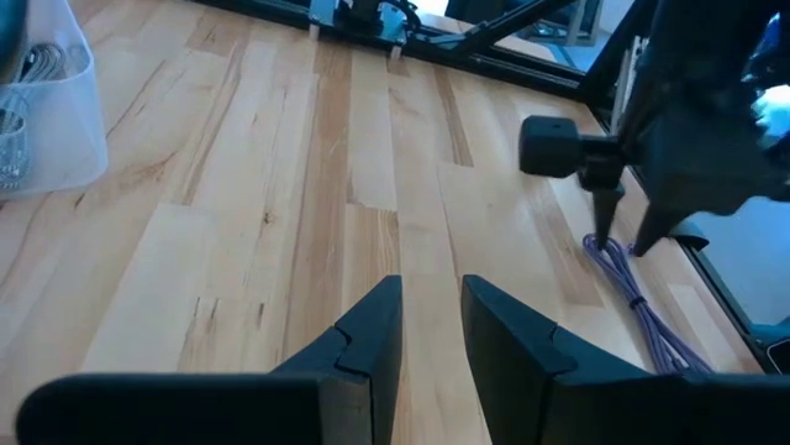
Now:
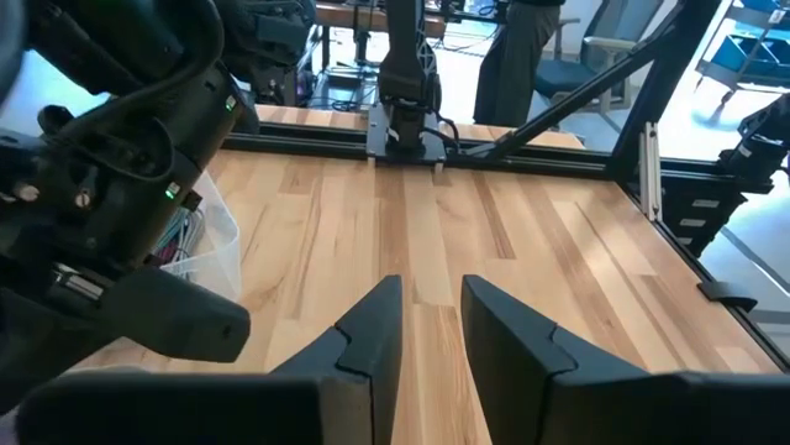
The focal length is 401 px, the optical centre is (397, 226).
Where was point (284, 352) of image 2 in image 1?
[163, 245]
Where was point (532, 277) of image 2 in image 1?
[490, 190]
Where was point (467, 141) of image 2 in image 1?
[431, 29]
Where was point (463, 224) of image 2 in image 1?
[417, 121]
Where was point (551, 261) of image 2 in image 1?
[511, 175]
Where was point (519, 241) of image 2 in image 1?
[478, 149]
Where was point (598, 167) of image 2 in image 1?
[571, 84]
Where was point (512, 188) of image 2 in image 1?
[477, 91]
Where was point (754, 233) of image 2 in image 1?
hidden
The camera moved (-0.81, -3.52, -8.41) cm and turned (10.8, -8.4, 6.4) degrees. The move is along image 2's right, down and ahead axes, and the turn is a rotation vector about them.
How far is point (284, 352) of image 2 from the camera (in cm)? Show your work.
In image 1: (163, 245)
Lens distortion: small
Without the rotation = (163, 245) rotated by (-10.8, 8.4, -6.4) degrees = (238, 340)
Disparity in x = 238 - 284 = -46 px
Pixels from centre = 238 - 397 = -159 px
Depth = (focal length × move right - pixels from centre × move ahead) / disparity = (401 × (-0.81) - (-159) × (-8.41)) / (-46) = (-324.81 - 1337.19) / (-46) = -1662 / (-46) = 36.1 cm
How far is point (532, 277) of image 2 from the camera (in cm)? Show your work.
In image 1: (490, 190)
Lens distortion: small
Without the rotation = (490, 190) rotated by (-10.8, 8.4, -6.4) degrees = (554, 252)
Disparity in y = 252 - 277 = -25 px
Pixels from centre = 252 - 226 = 26 px
Depth = (focal length × move down - pixels from centre × move ahead) / disparity = (401 × (-3.52) - 26 × (-8.41)) / (-25) = (-1411.52 - (-218.66)) / (-25) = -1192.86 / (-25) = 47.7 cm
